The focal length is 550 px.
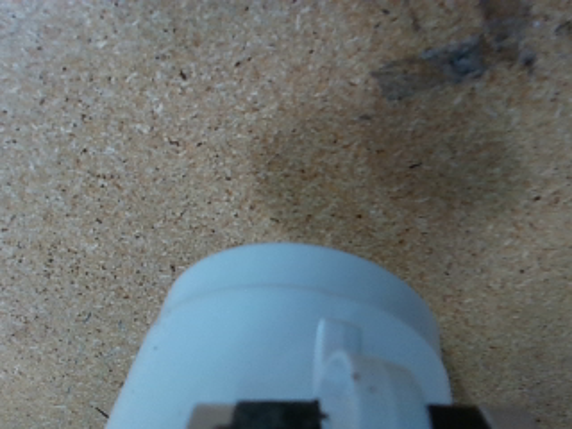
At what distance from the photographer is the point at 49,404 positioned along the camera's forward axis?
269 millimetres

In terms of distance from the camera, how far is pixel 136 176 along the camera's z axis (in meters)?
0.183

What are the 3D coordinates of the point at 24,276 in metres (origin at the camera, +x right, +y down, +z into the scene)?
(-0.105, 0.024, 0.213)

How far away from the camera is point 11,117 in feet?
0.558

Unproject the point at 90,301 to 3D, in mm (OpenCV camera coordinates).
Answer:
(-82, 35, 221)

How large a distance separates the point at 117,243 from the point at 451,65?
130 millimetres

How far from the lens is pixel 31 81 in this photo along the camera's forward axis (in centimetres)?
16.3

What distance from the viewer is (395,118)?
0.168 m

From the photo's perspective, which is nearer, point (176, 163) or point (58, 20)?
point (58, 20)

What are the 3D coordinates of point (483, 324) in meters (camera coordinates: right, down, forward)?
(0.077, 0.045, 0.225)

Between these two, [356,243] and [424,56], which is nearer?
[424,56]

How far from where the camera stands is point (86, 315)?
227mm

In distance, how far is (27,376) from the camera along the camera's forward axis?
25.4 centimetres

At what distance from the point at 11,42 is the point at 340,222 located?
11.5 cm

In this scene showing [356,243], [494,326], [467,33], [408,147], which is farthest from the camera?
[494,326]

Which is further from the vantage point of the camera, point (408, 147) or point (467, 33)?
point (408, 147)

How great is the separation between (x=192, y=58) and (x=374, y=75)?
5.3 centimetres

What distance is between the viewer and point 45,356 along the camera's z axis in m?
0.245

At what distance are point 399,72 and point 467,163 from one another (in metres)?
0.040

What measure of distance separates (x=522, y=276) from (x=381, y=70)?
101 mm

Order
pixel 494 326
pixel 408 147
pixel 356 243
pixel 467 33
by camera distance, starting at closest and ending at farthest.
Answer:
pixel 467 33 → pixel 408 147 → pixel 356 243 → pixel 494 326

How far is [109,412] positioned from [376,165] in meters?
0.188

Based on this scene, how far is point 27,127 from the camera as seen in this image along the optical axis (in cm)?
17.2
